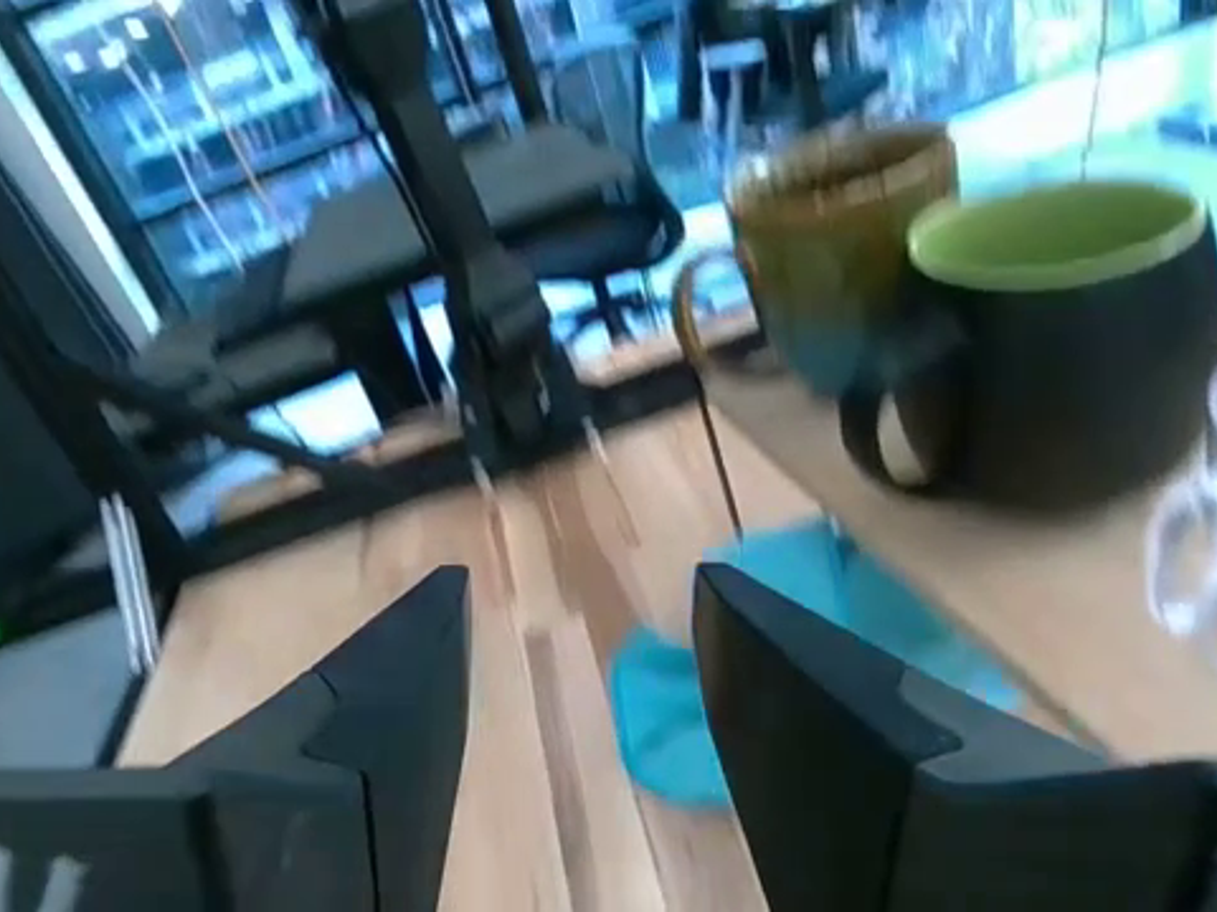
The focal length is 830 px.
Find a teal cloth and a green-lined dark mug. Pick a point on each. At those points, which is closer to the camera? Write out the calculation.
Teal cloth: pixel (794, 558), depth: about 48.2 cm
Green-lined dark mug: pixel (1048, 353), depth: about 25.5 cm
Depths: 25.5 < 48.2
Closer: green-lined dark mug
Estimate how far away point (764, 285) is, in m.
0.383
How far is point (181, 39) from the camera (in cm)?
310.2
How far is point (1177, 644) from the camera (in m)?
0.249
